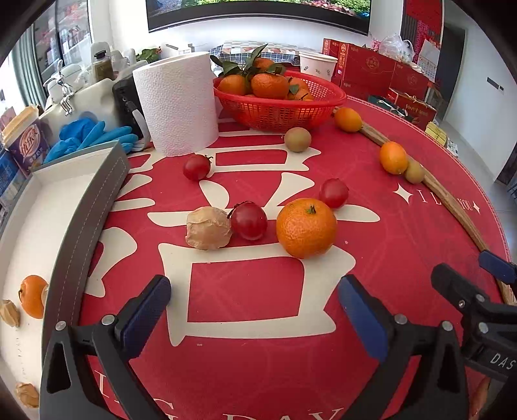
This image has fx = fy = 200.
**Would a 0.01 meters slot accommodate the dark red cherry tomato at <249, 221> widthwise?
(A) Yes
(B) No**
B

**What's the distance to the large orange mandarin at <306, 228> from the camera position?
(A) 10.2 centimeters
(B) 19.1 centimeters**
A

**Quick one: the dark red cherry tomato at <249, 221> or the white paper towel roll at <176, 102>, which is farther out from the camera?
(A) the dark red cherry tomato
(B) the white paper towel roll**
B

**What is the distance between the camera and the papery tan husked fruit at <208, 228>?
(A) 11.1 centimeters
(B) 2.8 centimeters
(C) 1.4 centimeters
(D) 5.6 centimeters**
A

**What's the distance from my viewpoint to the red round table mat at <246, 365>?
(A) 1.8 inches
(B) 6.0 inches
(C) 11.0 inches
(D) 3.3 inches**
D

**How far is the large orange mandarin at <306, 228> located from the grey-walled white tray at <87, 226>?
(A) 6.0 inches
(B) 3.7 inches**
A

